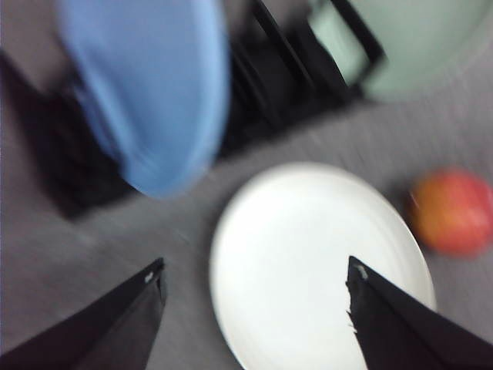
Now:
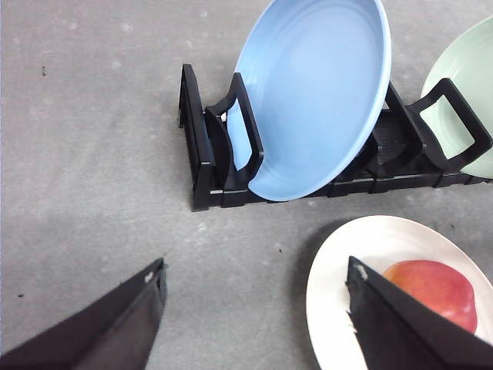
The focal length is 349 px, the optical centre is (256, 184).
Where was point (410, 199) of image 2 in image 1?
[317, 141]
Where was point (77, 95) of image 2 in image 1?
out of view
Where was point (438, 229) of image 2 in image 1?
[347, 166]
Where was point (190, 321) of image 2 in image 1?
hidden
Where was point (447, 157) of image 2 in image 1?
[349, 84]
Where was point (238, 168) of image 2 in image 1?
[109, 158]
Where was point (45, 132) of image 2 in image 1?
out of view
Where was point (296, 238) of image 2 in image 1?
[198, 218]
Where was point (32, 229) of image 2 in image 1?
out of view
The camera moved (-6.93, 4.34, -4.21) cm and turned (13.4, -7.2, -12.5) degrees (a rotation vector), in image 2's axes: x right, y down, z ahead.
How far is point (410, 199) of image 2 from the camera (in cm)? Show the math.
In image 1: (317, 141)
Lens distortion: small
Corrected for the turn = (317, 141) rotated by (-13.4, 7.2, 12.5) degrees = (363, 242)
Parallax in x = 363 - 410 = -47 px
Pixels from centre = 363 - 256 = 107 px
Depth = (focal length * move right - pixels from centre * move ahead) / parallax = (349 * (-6.93) - 107 * (-4.21)) / (-47) = (-2418.57 - (-450.47)) / (-47) = -1968.1 / (-47) = 41.9 cm
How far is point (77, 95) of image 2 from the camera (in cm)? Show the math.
In image 1: out of view, so can't triangulate
Estimated depth ≈ 38.9 cm
